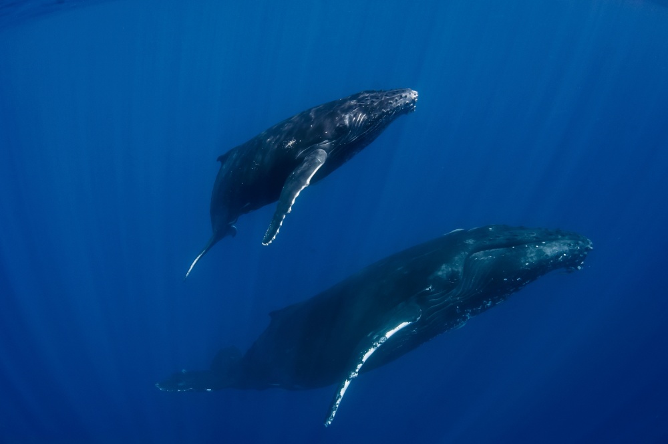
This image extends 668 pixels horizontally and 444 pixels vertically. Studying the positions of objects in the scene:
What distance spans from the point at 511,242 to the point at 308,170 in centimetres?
369

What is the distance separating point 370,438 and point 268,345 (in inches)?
357

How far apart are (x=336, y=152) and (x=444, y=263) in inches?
115

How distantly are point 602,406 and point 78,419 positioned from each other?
23869 millimetres

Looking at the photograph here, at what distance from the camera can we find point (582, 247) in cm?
703

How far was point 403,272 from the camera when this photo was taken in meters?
7.22

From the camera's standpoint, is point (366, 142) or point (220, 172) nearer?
point (366, 142)

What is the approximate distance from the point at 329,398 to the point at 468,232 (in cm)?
1109

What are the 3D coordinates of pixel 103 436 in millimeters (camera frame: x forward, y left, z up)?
(16844, 9366, -8741)

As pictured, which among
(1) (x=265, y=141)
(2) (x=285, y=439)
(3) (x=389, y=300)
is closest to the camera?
(3) (x=389, y=300)

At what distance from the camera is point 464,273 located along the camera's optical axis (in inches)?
270

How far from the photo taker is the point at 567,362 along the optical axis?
1933 centimetres

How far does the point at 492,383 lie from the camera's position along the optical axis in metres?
17.6

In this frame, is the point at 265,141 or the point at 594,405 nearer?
the point at 265,141

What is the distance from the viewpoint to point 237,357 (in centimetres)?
1195

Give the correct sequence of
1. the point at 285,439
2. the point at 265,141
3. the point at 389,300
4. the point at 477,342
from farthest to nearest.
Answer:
the point at 477,342 > the point at 285,439 > the point at 265,141 > the point at 389,300

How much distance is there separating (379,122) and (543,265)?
3827 millimetres

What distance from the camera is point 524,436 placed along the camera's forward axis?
60.3 ft

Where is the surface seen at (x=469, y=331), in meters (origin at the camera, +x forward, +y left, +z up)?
(17.98, -5.88, -4.78)

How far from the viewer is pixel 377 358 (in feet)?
26.0

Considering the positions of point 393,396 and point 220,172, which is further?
point 393,396

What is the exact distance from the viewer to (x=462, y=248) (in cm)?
706

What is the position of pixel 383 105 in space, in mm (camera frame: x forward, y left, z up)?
(7801, -938, 2185)
